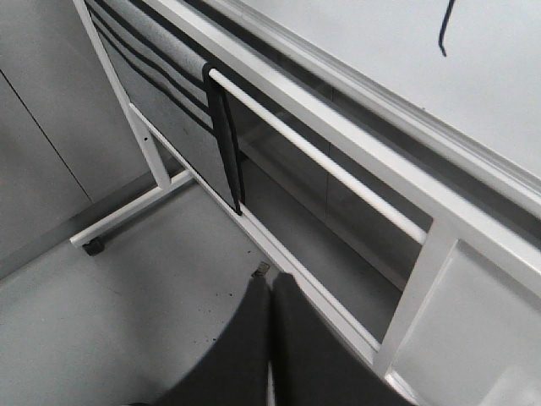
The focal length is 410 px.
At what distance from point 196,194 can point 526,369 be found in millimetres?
1043

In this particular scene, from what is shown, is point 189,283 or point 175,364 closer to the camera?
point 175,364

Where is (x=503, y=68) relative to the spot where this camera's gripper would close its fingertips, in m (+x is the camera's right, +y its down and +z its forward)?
(0.105, -0.090, 0.076)

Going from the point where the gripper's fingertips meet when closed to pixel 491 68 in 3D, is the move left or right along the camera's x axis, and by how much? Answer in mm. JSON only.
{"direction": "right", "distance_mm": 102}

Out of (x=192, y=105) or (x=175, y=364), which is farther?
(x=175, y=364)

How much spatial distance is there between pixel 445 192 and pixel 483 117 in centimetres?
6.9

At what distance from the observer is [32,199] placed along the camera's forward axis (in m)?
0.983

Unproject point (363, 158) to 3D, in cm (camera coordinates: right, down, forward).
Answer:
(6.7, -2.7, 31.4)

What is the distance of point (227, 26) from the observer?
398mm

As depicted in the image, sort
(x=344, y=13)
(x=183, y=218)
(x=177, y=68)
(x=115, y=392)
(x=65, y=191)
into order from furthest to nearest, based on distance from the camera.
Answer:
1. (x=183, y=218)
2. (x=65, y=191)
3. (x=115, y=392)
4. (x=177, y=68)
5. (x=344, y=13)

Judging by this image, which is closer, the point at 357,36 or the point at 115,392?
the point at 357,36

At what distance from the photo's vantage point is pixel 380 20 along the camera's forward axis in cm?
23.4

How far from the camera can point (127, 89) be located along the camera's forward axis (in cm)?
82.7

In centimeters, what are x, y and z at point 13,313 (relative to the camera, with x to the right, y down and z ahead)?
(-66.9, 30.6, 107.5)

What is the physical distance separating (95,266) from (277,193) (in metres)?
0.544

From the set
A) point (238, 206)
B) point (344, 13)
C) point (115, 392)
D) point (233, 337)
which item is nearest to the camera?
point (233, 337)

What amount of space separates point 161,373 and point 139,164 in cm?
52.2

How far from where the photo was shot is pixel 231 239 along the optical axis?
45.54 inches

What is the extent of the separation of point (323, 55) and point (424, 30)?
8.7 cm

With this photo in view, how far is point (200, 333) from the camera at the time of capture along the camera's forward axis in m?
1.006

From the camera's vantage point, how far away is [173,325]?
1024 millimetres

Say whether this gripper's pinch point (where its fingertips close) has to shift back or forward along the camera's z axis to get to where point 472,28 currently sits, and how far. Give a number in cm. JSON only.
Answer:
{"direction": "forward", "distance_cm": 7.7}

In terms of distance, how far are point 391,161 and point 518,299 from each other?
125 millimetres

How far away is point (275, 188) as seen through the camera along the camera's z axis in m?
1.224

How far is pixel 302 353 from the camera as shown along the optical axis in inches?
2.98

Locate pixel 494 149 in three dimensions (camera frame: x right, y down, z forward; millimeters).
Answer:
(118, -24, 222)

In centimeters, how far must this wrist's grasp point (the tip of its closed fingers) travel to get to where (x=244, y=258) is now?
101.5
